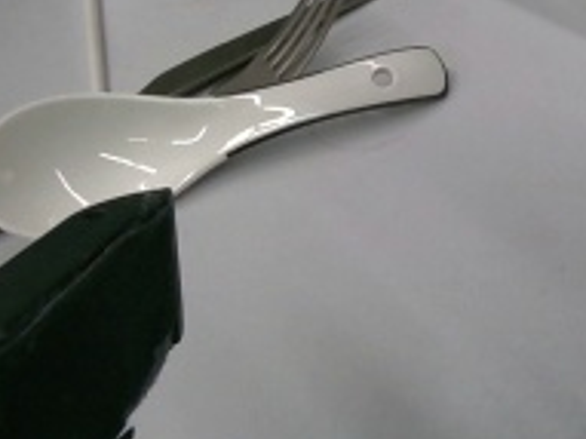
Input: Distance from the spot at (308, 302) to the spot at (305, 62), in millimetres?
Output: Around 89 mm, point to point.
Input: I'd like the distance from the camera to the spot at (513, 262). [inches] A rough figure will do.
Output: That's 6 in.
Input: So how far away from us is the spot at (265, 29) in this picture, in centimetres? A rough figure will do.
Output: Estimated at 24 cm.
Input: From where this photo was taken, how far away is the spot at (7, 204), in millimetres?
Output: Roughly 202 mm from the viewpoint.
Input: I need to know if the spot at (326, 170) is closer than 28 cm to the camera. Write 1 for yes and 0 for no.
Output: 1
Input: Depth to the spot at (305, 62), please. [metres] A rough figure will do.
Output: Somewhere near 0.22 m.
